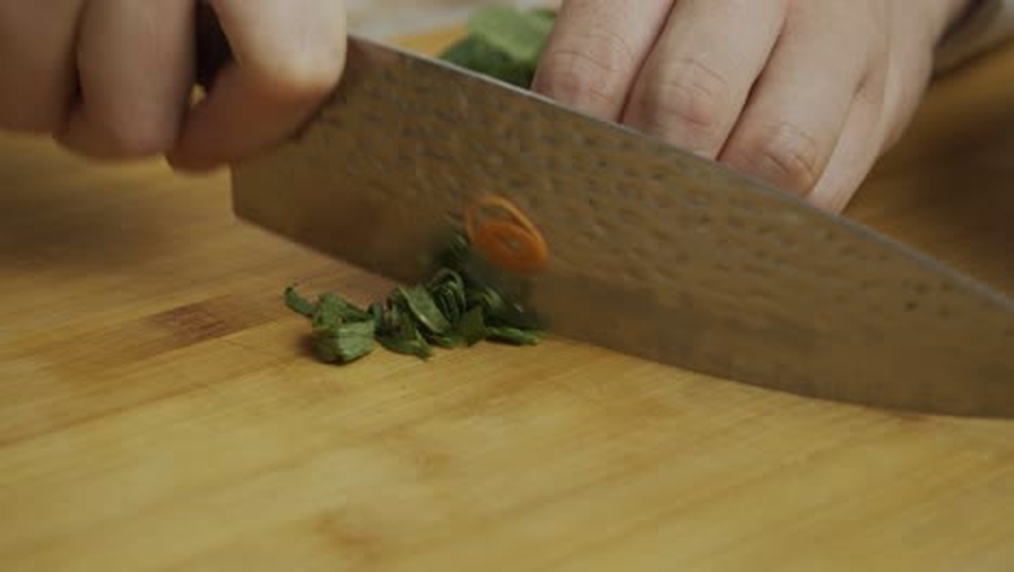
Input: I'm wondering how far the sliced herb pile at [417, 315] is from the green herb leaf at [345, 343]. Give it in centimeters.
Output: 1.5 centimeters.
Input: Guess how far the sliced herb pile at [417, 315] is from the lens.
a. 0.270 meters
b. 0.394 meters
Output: b. 0.394 meters
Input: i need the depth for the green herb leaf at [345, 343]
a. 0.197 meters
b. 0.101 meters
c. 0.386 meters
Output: c. 0.386 meters
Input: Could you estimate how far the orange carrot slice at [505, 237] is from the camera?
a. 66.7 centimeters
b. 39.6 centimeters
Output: b. 39.6 centimeters
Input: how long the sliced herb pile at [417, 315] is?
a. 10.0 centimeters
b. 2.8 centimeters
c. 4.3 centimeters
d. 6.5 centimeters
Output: c. 4.3 centimeters
